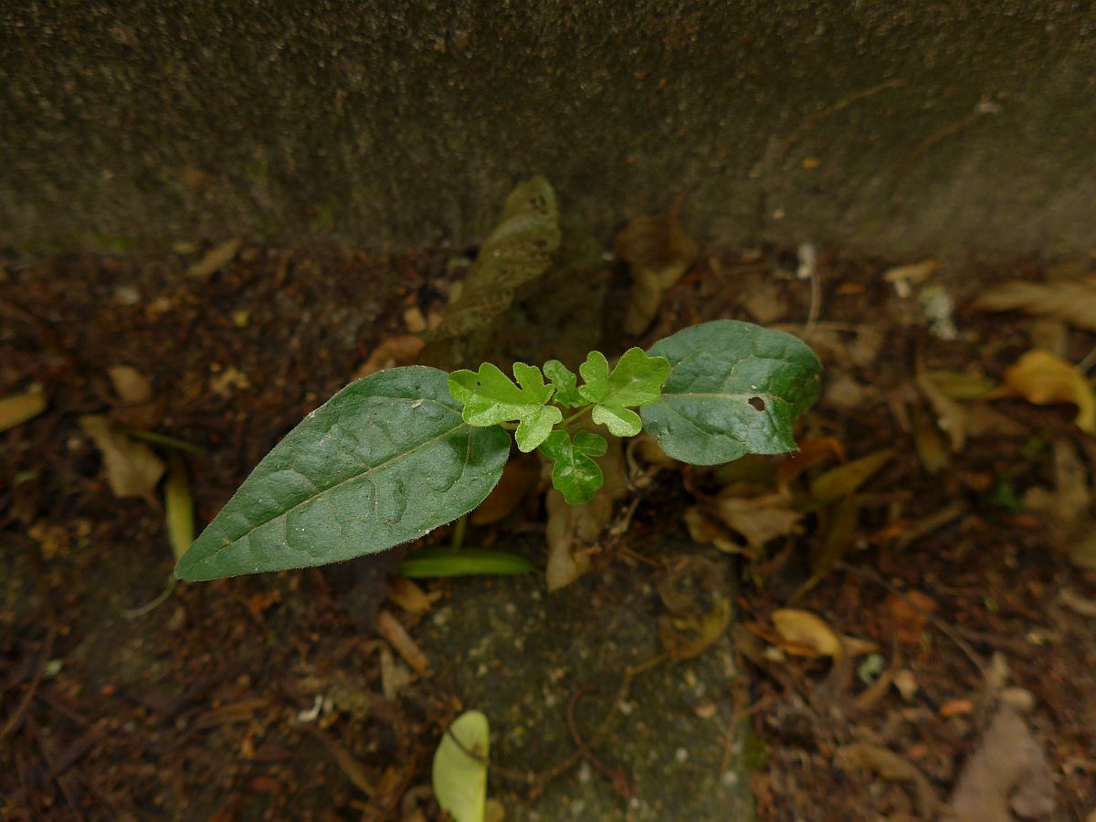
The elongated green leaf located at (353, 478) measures 28 millimeters across.
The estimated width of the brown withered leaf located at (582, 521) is 15 millimeters.
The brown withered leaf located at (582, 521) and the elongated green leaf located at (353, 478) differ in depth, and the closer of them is the elongated green leaf.
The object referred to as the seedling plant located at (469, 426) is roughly 124 millimeters long.
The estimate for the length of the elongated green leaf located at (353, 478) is 63 millimeters.
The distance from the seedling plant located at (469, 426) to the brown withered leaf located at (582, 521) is 48 millimeters.
